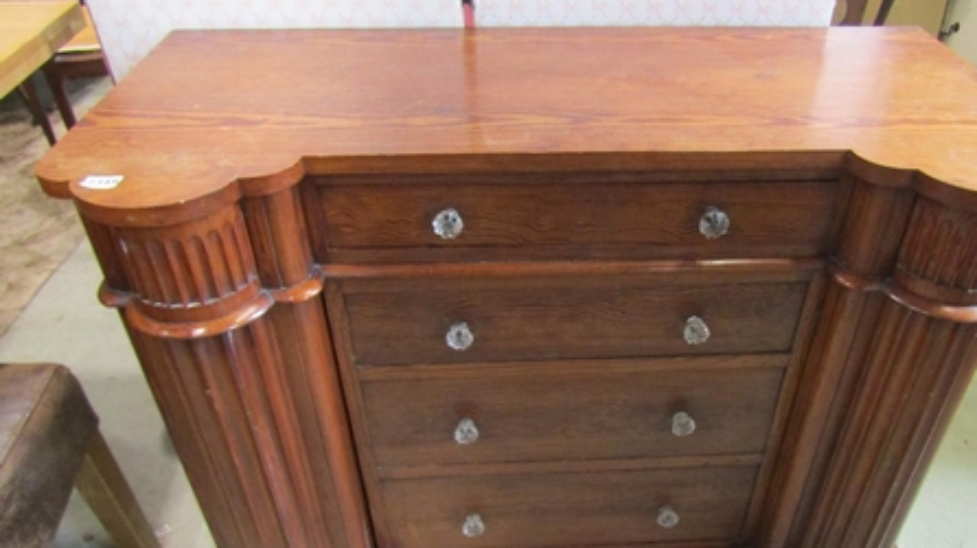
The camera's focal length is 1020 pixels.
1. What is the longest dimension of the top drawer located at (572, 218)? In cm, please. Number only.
59.8
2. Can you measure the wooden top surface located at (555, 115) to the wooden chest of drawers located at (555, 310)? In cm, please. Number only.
23.5
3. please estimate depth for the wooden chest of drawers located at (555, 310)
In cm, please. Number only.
125.8
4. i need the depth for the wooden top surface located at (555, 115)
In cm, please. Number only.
119.5
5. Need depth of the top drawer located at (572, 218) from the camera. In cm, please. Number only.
118.1
